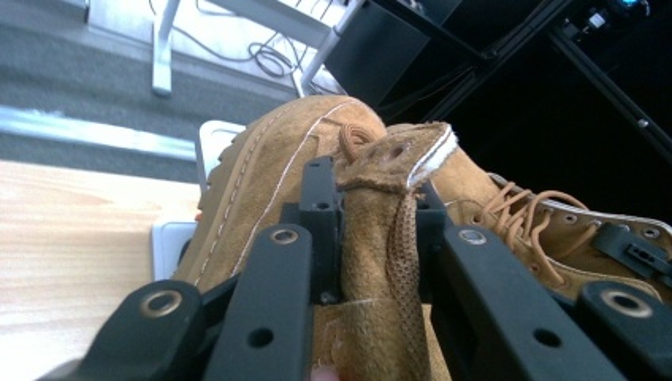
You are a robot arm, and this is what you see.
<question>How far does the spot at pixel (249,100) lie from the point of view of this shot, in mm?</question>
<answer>It's 1650 mm away.</answer>
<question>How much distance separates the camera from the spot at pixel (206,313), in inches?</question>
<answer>About 2.6 in.</answer>
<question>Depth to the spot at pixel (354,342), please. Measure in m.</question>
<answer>It's roughly 0.078 m from the lens.</answer>
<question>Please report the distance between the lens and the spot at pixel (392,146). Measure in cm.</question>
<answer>10.5 cm or so.</answer>
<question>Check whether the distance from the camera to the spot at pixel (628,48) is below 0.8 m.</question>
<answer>no</answer>
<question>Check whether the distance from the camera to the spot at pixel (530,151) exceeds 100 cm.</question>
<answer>yes</answer>
